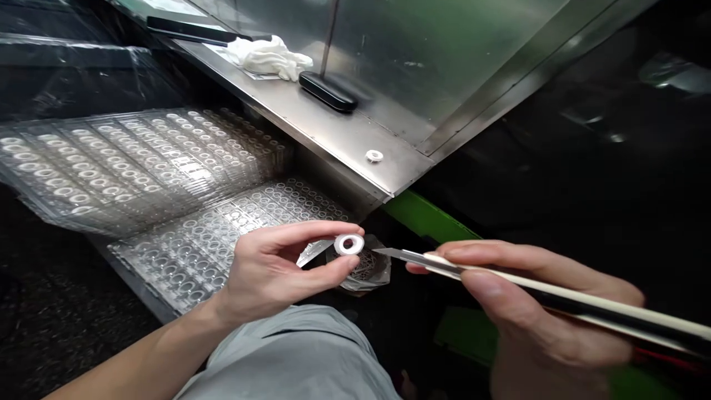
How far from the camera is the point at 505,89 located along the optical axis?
19.8cm

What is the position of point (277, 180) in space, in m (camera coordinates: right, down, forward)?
(-0.264, -0.099, 0.606)

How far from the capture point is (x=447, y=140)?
0.885 ft

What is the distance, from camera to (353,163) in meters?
0.246

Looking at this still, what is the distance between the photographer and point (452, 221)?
1.782 feet

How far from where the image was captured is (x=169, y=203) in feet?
1.312

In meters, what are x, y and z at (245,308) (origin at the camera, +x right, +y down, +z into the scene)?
(-0.075, 0.099, 0.122)

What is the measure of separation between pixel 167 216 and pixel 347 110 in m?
0.545

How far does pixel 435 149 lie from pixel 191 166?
54.7cm

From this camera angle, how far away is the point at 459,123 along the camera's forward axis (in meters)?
0.249

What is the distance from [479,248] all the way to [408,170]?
20.4 centimetres

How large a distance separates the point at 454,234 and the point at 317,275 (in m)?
0.575

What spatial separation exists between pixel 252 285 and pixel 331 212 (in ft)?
1.595

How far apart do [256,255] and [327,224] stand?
5.6cm

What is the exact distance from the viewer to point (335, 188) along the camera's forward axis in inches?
23.56

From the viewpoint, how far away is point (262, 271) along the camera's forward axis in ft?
0.399

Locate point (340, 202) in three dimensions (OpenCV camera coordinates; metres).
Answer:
(-0.043, 0.006, 0.604)

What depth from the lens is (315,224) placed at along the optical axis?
0.137 metres
